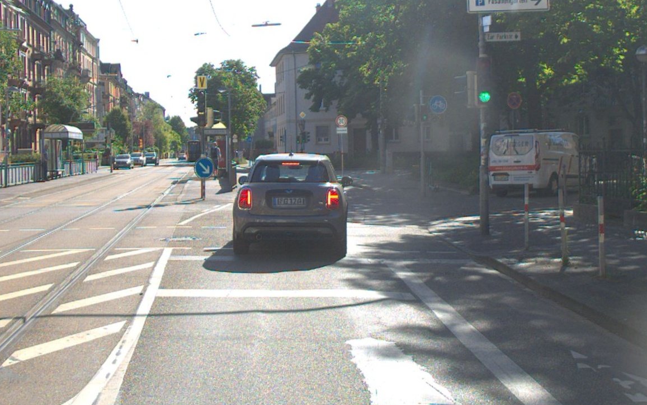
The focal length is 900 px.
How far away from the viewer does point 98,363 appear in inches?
261

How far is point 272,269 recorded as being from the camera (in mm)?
11726

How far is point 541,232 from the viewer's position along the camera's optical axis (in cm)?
1582

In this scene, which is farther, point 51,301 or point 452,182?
point 452,182

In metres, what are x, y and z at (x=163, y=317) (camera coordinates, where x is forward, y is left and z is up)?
(8.32, 1.47, -1.01)

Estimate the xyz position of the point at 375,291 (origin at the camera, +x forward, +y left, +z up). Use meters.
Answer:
(9.99, -0.57, -0.93)

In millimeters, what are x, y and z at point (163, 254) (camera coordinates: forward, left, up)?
(13155, 2343, -726)

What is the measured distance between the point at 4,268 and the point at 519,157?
1909 centimetres

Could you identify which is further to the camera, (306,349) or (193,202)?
(193,202)

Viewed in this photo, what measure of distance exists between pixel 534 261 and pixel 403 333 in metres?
4.59

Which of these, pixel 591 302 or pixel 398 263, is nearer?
pixel 591 302

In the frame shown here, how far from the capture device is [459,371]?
6619mm

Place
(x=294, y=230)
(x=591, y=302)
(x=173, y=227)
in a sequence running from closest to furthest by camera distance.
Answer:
(x=591, y=302)
(x=294, y=230)
(x=173, y=227)

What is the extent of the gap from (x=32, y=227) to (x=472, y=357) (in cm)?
1342

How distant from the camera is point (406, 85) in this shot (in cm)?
3687

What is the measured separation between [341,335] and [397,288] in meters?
2.86

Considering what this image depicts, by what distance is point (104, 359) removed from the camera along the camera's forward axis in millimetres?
6682

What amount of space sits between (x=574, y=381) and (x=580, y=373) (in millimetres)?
152

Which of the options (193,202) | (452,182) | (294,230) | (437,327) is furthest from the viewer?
(452,182)

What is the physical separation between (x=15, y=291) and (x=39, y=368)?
379cm

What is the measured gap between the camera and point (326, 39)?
242 feet

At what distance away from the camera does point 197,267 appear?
11.8 m

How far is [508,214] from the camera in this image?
2035 centimetres
